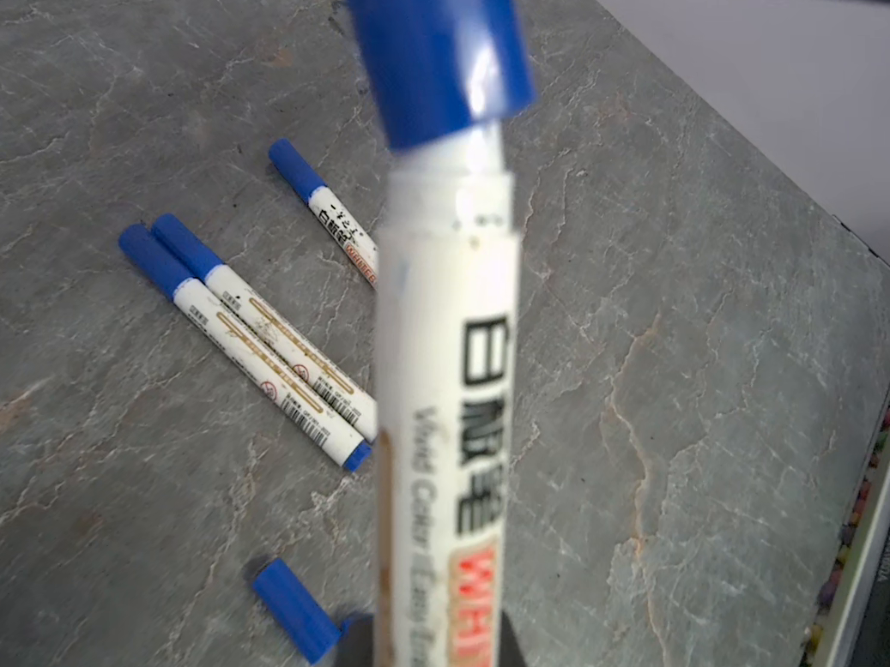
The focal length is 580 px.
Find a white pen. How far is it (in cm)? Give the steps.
Location: (252, 357)
Edge pixels: (123, 231), (362, 461)
Span in the image = √((362 − 123)² + (461 − 231)²) = 332 px
Real span ≈ 13.7 cm
Distance from the camera = focal length × real span / span in the image = 580 × 13.7 / 332 = 23.9 cm
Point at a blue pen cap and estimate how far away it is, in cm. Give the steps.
Location: (172, 231)
Edge pixels: (157, 218), (211, 270)
Span in the image = √((211 − 157)² + (270 − 218)²) = 75 px
Real span ≈ 3.3 cm
Distance from the camera = focal length × real span / span in the image = 580 × 3.3 / 75 = 25.5 cm
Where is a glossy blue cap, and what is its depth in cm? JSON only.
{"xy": [293, 606], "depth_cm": 20.3}
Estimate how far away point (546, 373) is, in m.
0.299
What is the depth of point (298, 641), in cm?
20.0
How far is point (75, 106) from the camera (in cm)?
28.4
